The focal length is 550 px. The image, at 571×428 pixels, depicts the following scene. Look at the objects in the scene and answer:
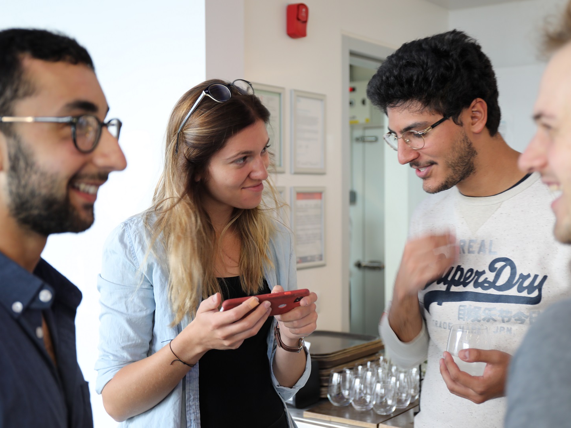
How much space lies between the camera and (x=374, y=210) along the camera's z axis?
5681 millimetres

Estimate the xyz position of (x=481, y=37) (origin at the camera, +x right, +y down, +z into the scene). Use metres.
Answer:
(1.66, -1.50, 4.62)

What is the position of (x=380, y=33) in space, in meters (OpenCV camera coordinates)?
(0.69, -1.31, 3.95)

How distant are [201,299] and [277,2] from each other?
2061 millimetres

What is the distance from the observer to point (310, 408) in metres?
2.38

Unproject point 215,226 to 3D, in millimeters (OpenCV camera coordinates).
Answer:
(-221, 38, 1745)

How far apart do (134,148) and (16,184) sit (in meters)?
1.98

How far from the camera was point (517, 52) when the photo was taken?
4.48 m

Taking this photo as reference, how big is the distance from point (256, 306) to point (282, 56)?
81.7 inches

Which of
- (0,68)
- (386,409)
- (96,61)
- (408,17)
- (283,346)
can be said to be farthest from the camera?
(408,17)

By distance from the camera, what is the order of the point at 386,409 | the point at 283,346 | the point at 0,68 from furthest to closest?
the point at 386,409 > the point at 283,346 > the point at 0,68

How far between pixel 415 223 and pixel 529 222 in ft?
1.21

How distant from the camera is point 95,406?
9.47 ft

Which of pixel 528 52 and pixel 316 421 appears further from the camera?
pixel 528 52

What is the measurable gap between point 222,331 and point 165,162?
0.60 m

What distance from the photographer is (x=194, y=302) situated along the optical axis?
1.53 meters

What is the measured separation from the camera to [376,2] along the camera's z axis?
387 cm

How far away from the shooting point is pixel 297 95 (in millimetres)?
3208

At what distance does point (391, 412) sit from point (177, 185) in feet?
4.45

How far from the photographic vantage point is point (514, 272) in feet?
4.67

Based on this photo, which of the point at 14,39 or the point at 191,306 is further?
the point at 191,306

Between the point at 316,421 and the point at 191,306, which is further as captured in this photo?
the point at 316,421

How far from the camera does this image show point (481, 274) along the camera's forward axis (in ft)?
4.83
